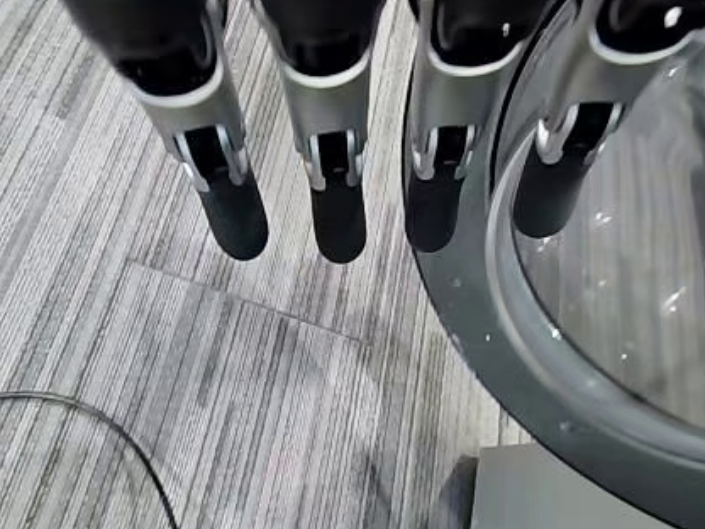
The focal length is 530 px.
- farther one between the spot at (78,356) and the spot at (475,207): the spot at (78,356)
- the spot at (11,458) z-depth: 17.3 inches
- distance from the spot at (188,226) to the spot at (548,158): 19.9 inches
